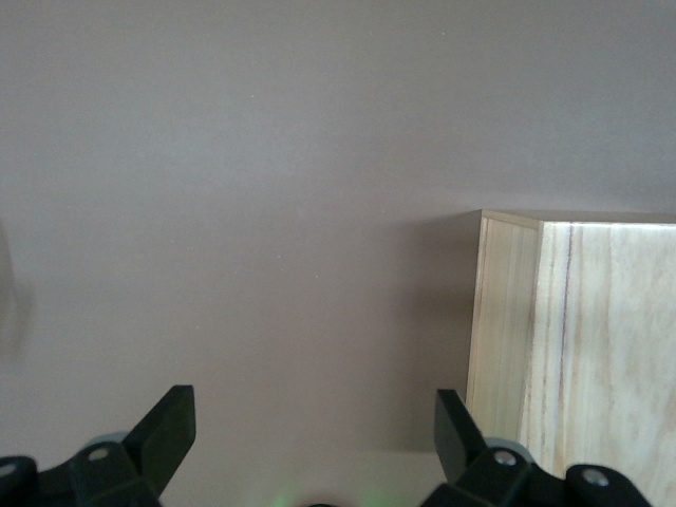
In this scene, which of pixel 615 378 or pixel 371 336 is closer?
pixel 615 378

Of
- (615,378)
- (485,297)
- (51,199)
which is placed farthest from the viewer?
(51,199)

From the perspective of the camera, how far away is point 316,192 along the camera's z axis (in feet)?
2.031

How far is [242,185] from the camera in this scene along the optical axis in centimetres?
62.1

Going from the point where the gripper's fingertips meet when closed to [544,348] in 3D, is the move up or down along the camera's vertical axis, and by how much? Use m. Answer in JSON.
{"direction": "down", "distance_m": 0.033}

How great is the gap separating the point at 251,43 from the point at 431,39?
0.843ft

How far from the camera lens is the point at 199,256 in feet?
2.107

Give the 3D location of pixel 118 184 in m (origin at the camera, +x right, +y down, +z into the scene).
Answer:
(-0.343, -0.114, 0.627)

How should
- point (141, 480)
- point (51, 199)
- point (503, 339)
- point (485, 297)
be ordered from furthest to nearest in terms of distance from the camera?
point (51, 199)
point (485, 297)
point (503, 339)
point (141, 480)

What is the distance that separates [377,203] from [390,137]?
0.097 m

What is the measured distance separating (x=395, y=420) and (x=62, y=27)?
786mm

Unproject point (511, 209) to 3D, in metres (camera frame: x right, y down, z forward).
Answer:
(0.254, -0.072, 0.608)

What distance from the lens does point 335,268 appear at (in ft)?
2.092

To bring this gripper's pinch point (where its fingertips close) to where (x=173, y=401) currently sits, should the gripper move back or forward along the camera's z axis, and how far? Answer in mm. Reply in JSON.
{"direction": "back", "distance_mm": 23}

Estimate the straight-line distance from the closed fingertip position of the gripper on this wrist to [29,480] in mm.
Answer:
93

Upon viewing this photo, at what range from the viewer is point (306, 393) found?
67.4 cm

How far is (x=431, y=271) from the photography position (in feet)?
2.076

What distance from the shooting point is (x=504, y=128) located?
0.594 m

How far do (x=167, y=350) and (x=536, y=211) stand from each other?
1.980ft

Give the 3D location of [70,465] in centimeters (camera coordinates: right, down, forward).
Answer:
(-7.3, 5.6, 10.9)

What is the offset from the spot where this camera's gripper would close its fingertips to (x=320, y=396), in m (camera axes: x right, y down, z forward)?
(-0.024, 0.166, 0.509)

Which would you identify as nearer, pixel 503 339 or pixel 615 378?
pixel 615 378

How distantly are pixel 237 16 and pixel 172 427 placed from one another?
609 mm

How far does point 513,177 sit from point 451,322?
23.9cm

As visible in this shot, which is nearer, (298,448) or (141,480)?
(141,480)

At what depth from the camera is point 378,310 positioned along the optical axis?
2.119 feet

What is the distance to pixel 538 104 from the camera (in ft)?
1.924
